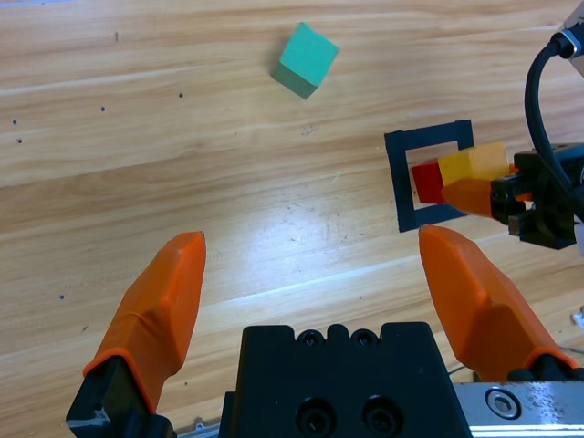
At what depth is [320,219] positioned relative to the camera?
1.167 feet

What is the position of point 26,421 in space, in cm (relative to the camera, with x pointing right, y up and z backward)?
(-23.2, -17.5, -31.2)

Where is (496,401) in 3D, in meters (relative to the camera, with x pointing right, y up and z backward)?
(0.039, -0.034, -0.067)

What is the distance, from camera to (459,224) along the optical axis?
1.275 ft

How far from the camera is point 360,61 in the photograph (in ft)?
1.16

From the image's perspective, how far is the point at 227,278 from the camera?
0.34m

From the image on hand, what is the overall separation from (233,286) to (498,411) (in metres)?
0.29

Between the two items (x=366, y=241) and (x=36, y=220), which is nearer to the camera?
(x=36, y=220)

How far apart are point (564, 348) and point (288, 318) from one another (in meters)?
0.35

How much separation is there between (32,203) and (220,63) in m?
0.20

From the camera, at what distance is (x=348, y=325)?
1.212 ft

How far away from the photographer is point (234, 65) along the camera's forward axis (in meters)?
0.33

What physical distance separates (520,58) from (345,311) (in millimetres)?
336

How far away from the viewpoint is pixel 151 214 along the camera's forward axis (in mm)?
322

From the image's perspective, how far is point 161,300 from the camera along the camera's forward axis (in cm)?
9.6

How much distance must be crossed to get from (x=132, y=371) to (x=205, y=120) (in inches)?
10.96

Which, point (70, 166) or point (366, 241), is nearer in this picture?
point (70, 166)

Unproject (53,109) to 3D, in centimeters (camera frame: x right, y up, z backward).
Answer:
(-20.1, 9.5, -30.0)

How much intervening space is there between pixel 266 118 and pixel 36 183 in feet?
0.68

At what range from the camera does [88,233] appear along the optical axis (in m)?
0.31

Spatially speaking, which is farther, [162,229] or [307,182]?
[307,182]
